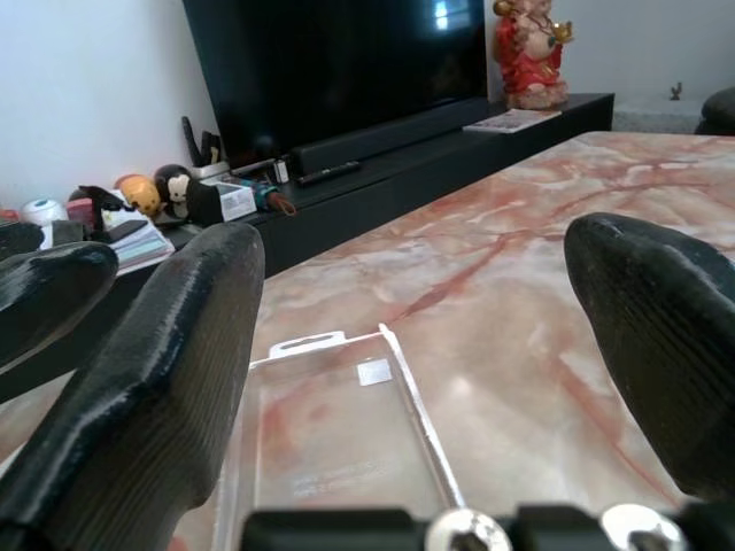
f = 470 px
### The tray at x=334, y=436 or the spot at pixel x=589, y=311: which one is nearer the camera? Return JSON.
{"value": "spot at pixel x=589, y=311"}

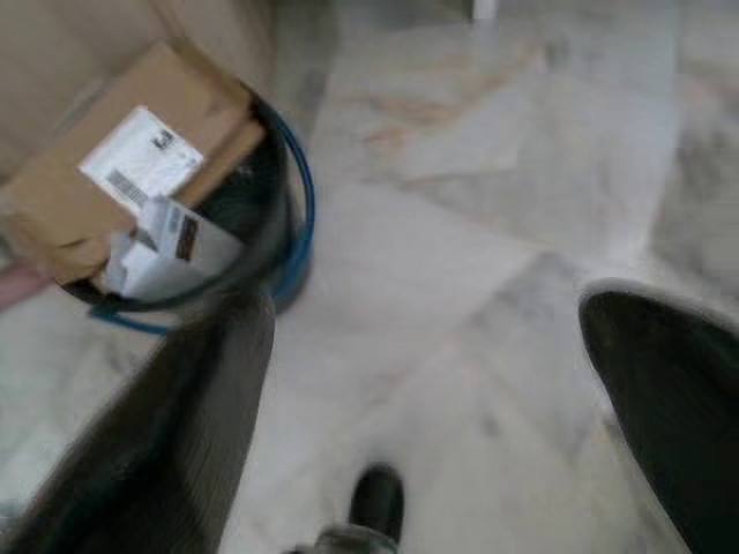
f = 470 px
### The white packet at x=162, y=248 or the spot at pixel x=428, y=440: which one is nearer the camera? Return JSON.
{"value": "white packet at x=162, y=248"}

